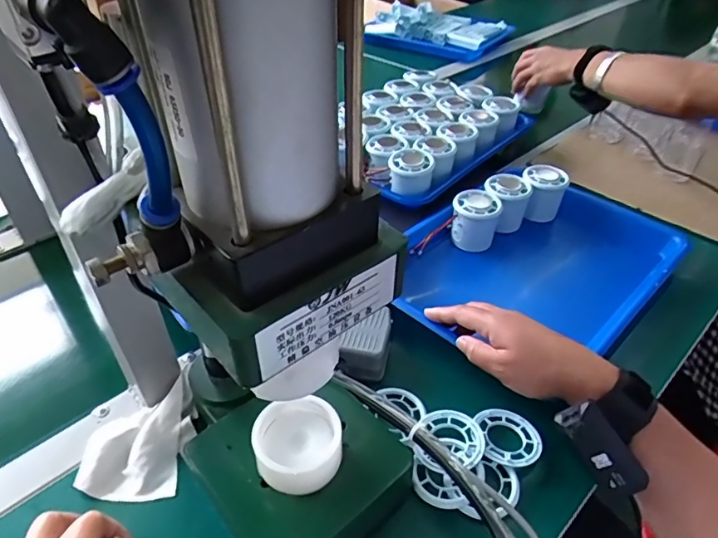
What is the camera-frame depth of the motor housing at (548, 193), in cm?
65.3
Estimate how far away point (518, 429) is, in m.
0.42
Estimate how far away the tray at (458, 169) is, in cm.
74.9
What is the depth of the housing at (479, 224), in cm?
61.1
